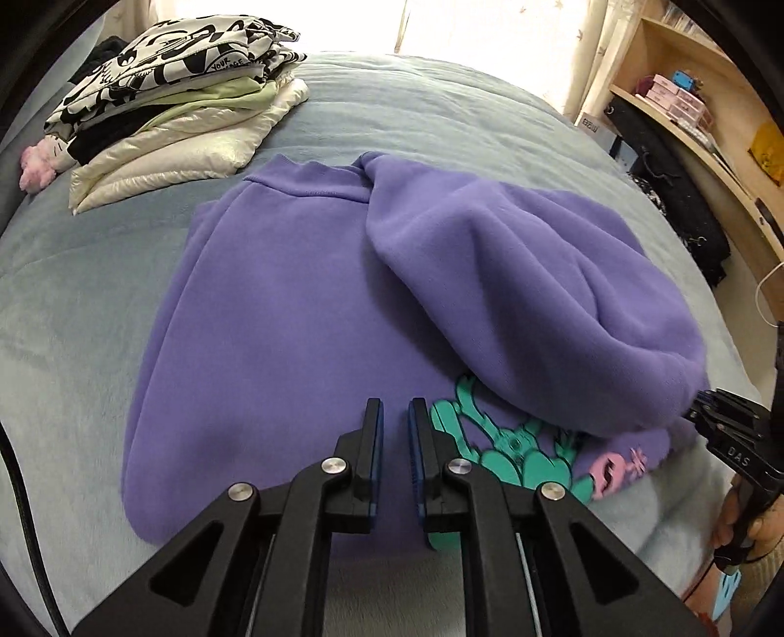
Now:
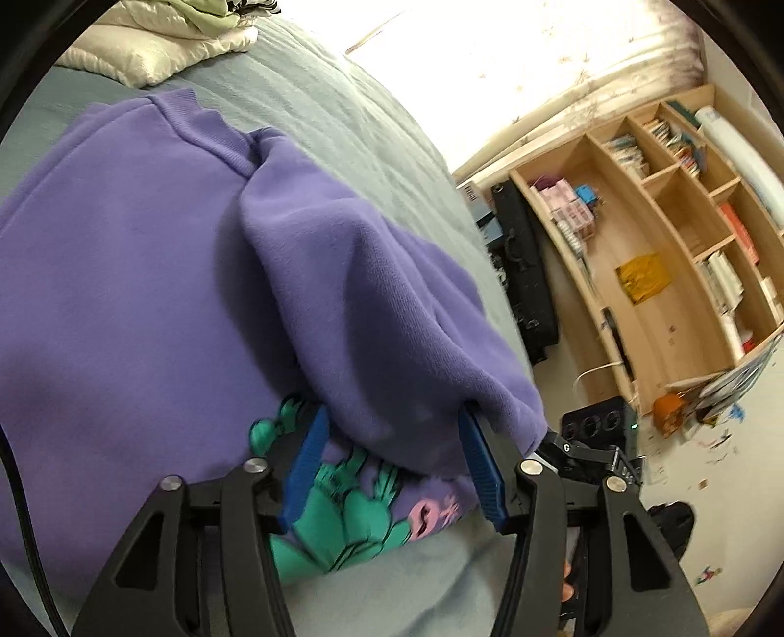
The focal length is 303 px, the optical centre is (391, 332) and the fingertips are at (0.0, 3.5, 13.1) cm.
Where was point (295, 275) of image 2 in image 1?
[428, 280]
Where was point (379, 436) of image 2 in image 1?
[540, 404]
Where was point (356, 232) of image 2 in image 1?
[469, 224]
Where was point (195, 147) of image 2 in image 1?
[310, 198]
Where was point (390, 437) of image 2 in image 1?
[547, 402]
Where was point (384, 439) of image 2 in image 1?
[546, 406]
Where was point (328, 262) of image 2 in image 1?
[453, 260]
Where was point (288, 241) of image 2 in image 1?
[413, 253]
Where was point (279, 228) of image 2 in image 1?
[402, 243]
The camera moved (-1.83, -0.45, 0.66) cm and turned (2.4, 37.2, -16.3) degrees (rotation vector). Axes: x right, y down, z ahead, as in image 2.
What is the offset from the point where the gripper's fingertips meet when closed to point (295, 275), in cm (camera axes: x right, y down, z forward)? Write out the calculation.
Match in image 1: (428, 280)
Lens distortion: too large to triangulate
Depth by eye ≈ 12.3 cm
Right of the camera ≈ -4.1 cm
Down from the camera ≈ -2.5 cm
Offset = (right, down, depth) - fingertips = (-4.1, -2.5, 12.3) - (0.0, 3.5, 13.1) = (-4.1, -6.0, -0.8) cm
If I closed now, would that point be between the fingertips? no
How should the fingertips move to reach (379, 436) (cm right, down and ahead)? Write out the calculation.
Match in image 1: (540, 404)
Lens distortion: too large to triangulate
Depth by eye ≈ 14.0 cm
Right of the camera ≈ -0.6 cm
Down from the camera ≈ 5.0 cm
Offset = (right, down, depth) - fingertips = (-0.6, 5.0, 14.0) - (0.0, 3.5, 13.1) = (-0.6, 1.5, 0.9) cm
If I closed now, would that point be between the fingertips? maybe
